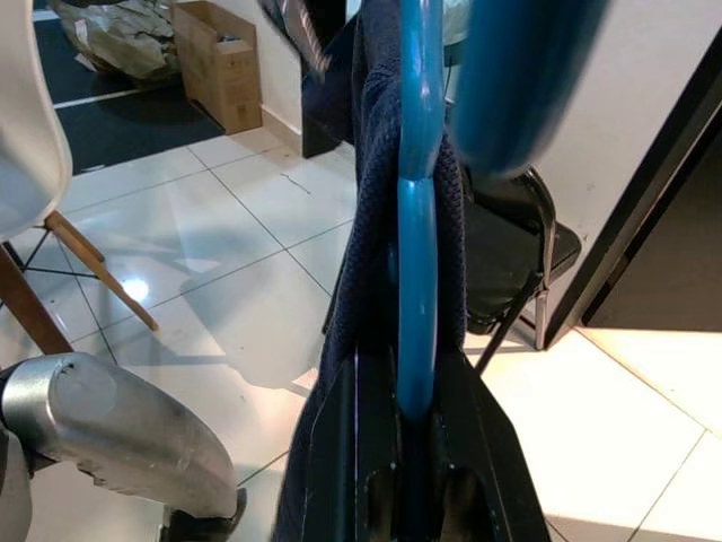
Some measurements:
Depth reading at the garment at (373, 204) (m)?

0.084 meters

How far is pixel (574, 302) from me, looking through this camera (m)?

1.025 meters

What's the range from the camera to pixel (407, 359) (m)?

0.072 meters

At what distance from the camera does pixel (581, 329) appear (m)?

1.157 meters

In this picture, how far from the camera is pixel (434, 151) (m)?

0.075 meters

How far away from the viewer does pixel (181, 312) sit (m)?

1.222 meters

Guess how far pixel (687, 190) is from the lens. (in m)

0.890 meters

